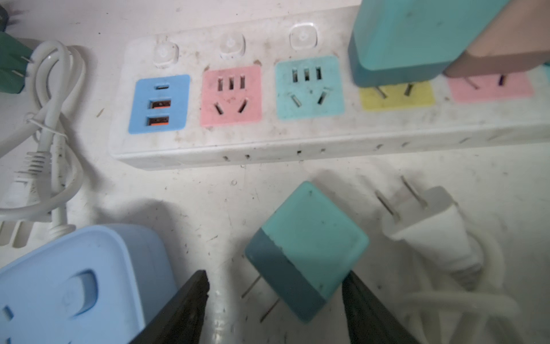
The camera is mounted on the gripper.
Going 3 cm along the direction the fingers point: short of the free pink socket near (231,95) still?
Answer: yes
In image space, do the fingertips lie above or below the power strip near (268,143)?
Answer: The fingertips appear below the power strip near (268,143) in the picture.
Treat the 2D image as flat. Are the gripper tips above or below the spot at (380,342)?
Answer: The gripper tips appear above the spot at (380,342) in the 2D image.
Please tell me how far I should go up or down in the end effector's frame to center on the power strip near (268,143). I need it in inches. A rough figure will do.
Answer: Shift 2 in up.
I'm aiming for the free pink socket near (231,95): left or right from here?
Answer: Left, no doubt.
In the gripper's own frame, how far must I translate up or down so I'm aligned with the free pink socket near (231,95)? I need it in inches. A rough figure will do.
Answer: The gripper should go 3 in up.
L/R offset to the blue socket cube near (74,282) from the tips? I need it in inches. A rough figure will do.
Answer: Probably 3 in left.
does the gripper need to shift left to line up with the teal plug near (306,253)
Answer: no
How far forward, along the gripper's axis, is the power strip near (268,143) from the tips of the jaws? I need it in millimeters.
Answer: I'd say 32 mm.
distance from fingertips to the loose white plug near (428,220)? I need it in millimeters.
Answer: 74 mm away.
